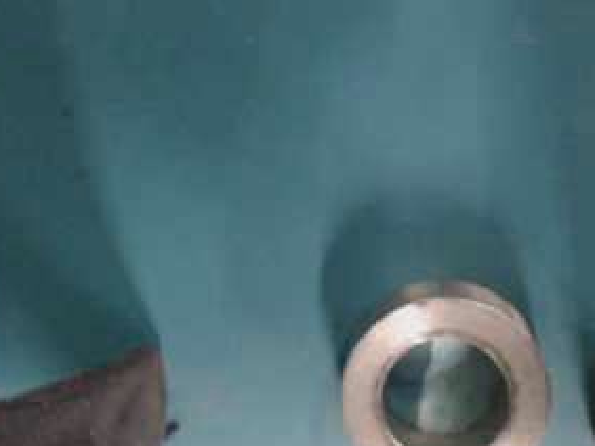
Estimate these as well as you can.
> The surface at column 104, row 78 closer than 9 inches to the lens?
yes
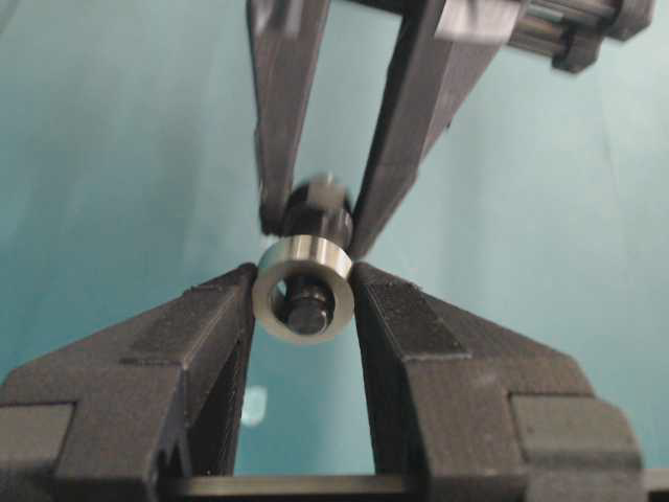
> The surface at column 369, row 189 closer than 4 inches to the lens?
no
